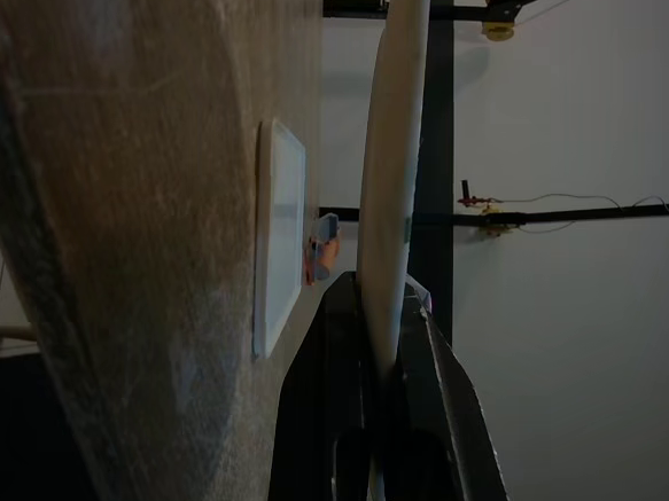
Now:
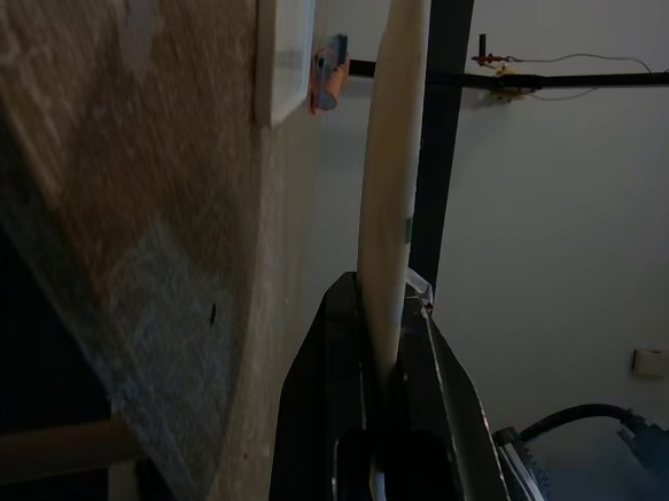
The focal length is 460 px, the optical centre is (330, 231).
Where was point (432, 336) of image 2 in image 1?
on the gripper
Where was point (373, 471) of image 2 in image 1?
on the gripper
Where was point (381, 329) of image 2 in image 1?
on the gripper
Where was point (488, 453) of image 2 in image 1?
on the gripper
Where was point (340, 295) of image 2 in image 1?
on the gripper
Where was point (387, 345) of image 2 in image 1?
on the gripper
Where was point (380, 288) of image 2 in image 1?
on the gripper
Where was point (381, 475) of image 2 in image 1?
on the gripper
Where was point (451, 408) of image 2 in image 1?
on the gripper
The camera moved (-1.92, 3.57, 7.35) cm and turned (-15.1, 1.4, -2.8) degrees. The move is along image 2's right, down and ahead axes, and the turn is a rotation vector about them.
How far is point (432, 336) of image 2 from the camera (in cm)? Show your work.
Match in image 1: it moves with the camera, so can't triangulate
Depth ~ 7.4 cm
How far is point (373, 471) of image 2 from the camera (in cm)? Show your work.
Match in image 1: it moves with the camera, so can't triangulate
Depth ~ 6.9 cm
